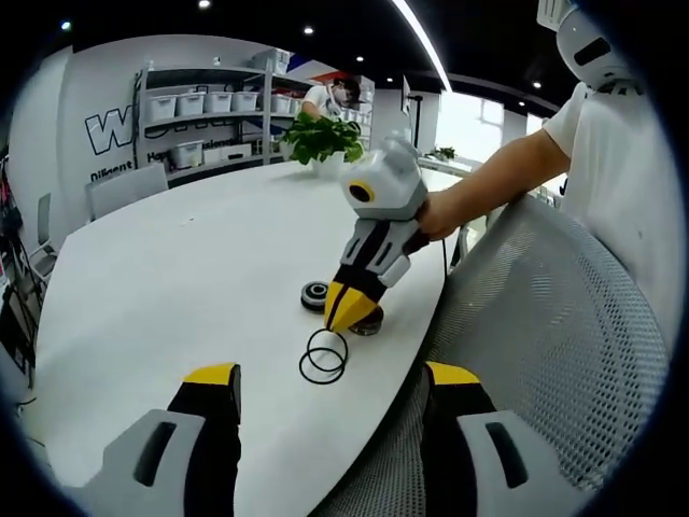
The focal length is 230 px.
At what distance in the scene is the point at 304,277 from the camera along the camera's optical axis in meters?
0.333

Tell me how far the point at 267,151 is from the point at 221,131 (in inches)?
28.29

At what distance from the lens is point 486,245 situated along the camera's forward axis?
1.015 ft

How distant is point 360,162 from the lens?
209 mm

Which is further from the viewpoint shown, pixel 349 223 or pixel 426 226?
pixel 349 223

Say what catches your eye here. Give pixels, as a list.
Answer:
- rings (326,358)

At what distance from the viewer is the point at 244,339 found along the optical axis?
226 mm

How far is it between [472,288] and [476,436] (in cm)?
27.1

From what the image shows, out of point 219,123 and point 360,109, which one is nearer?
point 219,123

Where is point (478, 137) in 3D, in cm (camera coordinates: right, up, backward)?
(313.9, 288.4, -392.6)

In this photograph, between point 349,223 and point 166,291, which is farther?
point 349,223

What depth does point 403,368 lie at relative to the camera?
8.22 inches

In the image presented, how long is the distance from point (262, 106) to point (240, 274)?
2.681 meters

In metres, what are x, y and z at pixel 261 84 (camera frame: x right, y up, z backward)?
(-1.034, 2.318, -2.145)

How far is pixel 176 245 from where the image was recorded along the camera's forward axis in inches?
15.66

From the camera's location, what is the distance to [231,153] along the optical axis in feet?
7.246

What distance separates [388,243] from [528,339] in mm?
160

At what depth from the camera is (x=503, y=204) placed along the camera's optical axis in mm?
262
